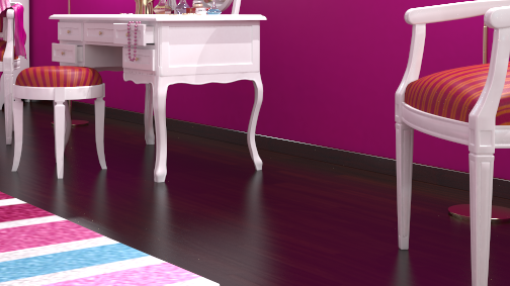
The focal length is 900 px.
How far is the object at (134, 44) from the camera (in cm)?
319.7
